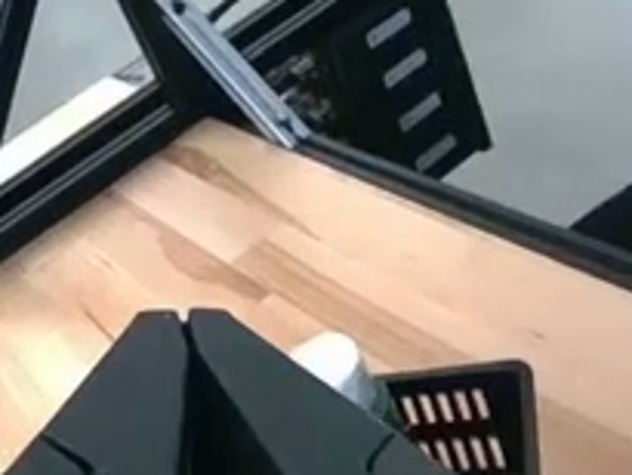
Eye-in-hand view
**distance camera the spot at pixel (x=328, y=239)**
60.2 centimeters

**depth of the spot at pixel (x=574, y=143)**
203.5 centimeters

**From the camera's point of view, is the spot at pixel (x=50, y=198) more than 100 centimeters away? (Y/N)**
N

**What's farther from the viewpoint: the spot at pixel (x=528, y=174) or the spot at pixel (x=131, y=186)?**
The spot at pixel (x=528, y=174)

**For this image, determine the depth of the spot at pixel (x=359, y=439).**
7.8 centimeters

